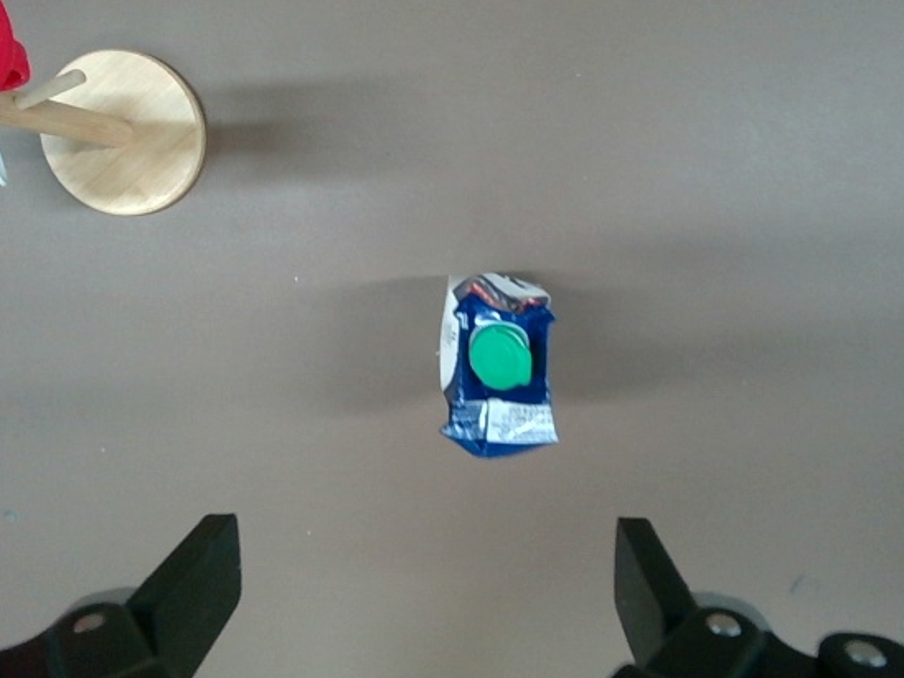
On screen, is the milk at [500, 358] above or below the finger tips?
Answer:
Above.
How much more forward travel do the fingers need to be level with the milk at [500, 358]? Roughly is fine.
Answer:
16 cm.
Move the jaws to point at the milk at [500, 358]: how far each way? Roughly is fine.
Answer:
3 cm right; 3 cm up.
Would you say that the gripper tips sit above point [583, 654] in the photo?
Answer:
Yes.
